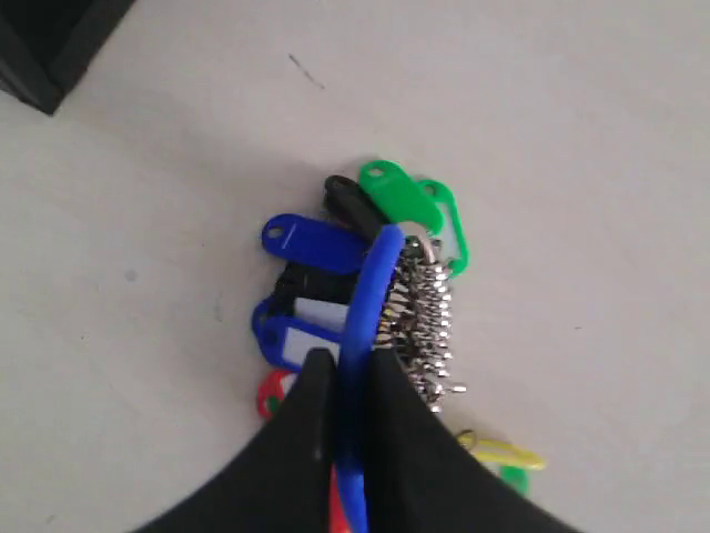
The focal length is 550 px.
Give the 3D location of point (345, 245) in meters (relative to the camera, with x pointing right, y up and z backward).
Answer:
(-0.003, 0.000, -0.234)

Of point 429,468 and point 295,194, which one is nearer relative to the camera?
point 429,468

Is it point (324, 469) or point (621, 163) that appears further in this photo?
point (621, 163)

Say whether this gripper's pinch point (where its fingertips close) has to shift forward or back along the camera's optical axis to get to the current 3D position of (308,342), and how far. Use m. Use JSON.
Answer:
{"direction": "forward", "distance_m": 0.101}

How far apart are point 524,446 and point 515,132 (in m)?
0.145

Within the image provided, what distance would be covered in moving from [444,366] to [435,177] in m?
0.087

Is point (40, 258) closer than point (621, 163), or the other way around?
point (40, 258)

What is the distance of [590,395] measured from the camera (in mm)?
251

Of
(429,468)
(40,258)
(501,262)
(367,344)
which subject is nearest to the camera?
(429,468)

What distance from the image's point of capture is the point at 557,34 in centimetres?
27.8

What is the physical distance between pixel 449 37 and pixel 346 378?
21.4 centimetres

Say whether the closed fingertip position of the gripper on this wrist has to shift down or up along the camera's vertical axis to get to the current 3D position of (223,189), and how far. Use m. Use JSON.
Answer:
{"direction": "up", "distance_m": 0.056}

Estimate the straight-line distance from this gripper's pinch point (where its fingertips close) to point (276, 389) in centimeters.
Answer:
11.2

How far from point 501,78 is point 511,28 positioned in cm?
2.7

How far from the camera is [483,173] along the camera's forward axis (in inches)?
10.22

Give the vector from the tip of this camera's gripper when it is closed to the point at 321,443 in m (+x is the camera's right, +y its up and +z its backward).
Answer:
(-0.004, 0.003, 0.040)

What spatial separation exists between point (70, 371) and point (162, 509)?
0.213ft

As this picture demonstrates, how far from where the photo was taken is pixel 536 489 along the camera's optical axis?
0.239 metres

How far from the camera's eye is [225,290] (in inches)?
9.12

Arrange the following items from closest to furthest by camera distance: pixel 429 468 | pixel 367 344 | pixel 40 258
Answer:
pixel 429 468 → pixel 367 344 → pixel 40 258

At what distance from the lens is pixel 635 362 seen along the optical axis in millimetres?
256

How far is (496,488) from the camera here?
0.069 m

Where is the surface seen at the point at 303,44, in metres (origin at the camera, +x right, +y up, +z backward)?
(-0.023, 0.093, -0.255)

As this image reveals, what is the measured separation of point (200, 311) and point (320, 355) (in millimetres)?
131

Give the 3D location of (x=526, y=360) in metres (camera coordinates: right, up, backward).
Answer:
(0.078, -0.052, -0.248)

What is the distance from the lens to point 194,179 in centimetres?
23.7

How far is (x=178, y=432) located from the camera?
22.0cm
